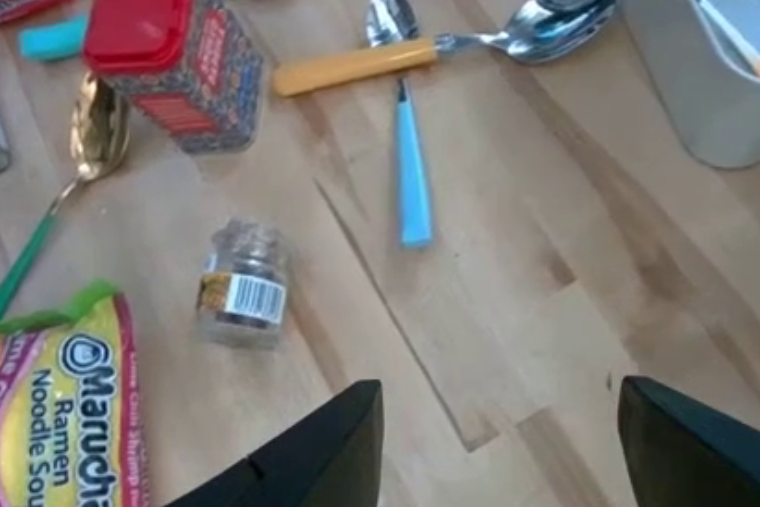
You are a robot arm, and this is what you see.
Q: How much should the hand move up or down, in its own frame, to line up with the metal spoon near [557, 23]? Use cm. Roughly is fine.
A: up 9
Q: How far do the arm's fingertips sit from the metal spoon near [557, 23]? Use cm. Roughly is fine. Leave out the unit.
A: 26
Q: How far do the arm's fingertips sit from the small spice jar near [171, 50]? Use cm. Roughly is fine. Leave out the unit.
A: 25
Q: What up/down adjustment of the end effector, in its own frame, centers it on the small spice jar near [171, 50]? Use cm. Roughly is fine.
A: up 7
